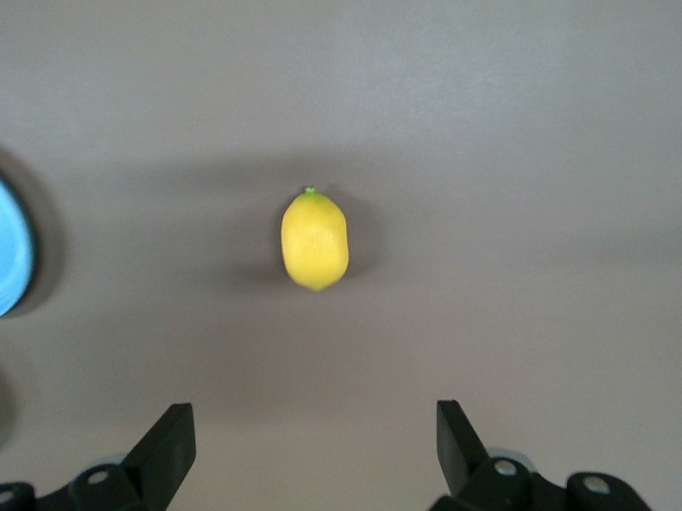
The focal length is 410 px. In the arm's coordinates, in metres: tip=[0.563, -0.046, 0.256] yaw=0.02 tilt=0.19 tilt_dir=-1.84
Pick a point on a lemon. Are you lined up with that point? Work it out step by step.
Lemon: pixel (313, 223)
Where the gripper would land: (340, 257)
Gap right in the image ≈ -0.022 m
Gap up in the image ≈ 0.031 m
Image right, in the arm's axes = (cos(yaw), sin(yaw)) = (cos(0.02), sin(0.02)) = (1.000, 0.020)
Image up, in the arm's axes = (-sin(yaw), cos(yaw)) = (-0.020, 1.000)
Move = gap right × image right + gap up × image up = -0.022 × (1.000, 0.020) + 0.031 × (-0.020, 1.000) = (-0.023, 0.031) m
Target = tip + move = (0.563, -0.046) + (-0.023, 0.031) = (0.540, -0.015) m
Distance to move = √((-0.023)² + 0.031²) = 0.039 m
Lined up (within 0.02 m)? 0.039 ≥ 0.02, so no
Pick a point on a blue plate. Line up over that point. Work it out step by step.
Blue plate: pixel (17, 250)
Where the gripper would land: (340, 257)
Gap right in the image ≈ -0.321 m
Gap up in the image ≈ -0.003 m
Image right, in the arm's axes = (cos(yaw), sin(yaw)) = (cos(0.02), sin(0.02)) = (1.000, 0.020)
Image up, in the arm's axes = (-sin(yaw), cos(yaw)) = (-0.020, 1.000)
Move = gap right × image right + gap up × image up = -0.321 × (1.000, 0.020) + (-0.003) × (-0.020, 1.000) = (-0.321, -0.009) m
Target = tip + move = (0.563, -0.046) + (-0.321, -0.009) = (0.242, -0.055) m
Distance to move = √((-0.321)² + (-0.009)²) = 0.321 m
Lined up before the move (within 0.02 m)? 0.321 ≥ 0.02, so no
